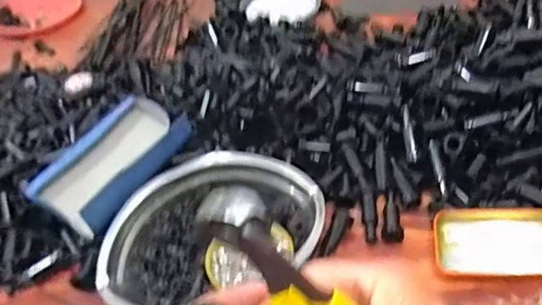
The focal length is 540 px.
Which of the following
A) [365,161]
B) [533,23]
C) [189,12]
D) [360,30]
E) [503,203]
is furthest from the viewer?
[189,12]

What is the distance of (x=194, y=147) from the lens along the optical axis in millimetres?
672

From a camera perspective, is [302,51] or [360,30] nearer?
[302,51]

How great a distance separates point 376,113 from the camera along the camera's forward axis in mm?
641

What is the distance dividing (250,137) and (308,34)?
0.263 m

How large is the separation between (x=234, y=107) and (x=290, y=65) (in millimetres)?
108

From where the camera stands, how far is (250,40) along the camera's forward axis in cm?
84.0

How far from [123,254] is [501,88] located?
17.92 inches

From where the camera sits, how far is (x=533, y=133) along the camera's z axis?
58.3cm

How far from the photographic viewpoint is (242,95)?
2.249ft

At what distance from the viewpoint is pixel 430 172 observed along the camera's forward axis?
0.600 meters

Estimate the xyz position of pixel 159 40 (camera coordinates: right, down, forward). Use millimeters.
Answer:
(-185, -191, 978)

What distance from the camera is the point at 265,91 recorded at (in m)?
0.683

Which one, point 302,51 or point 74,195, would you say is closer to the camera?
point 74,195

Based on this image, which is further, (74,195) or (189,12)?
(189,12)

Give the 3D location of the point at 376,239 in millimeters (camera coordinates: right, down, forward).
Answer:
(113, 93, 568)

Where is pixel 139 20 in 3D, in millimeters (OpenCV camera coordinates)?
(-230, -237, 1039)

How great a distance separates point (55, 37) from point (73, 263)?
21.03 inches

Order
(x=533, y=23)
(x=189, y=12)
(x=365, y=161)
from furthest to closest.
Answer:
(x=189, y=12) > (x=533, y=23) > (x=365, y=161)

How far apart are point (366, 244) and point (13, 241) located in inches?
15.46

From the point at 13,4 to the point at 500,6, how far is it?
91.0 centimetres

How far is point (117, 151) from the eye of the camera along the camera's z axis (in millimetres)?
678

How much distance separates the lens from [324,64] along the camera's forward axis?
0.747 m
